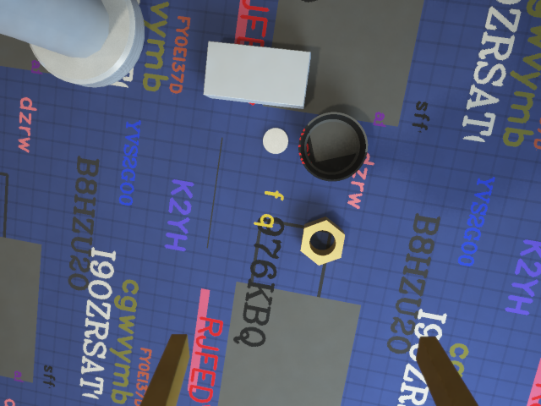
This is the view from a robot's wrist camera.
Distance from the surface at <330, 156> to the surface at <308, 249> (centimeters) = 7.6
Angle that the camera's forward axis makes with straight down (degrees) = 10
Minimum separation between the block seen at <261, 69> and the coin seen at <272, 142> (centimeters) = 1.7
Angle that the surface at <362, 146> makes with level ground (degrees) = 76
